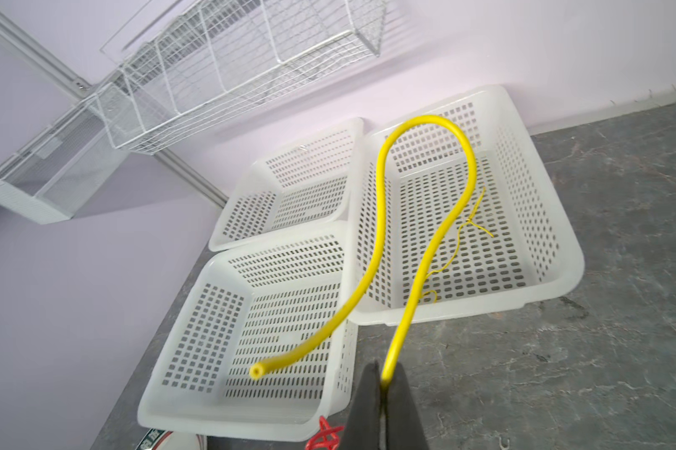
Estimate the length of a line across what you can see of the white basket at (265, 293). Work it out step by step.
Actual span ~ 27.9 cm
Edge pixels: (242, 437), (257, 244)
Apparent span = sqrt((257 - 242)**2 + (437 - 244)**2) = 194 px
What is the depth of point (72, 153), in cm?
62.6
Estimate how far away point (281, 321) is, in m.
0.52
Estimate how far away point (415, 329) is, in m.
0.41
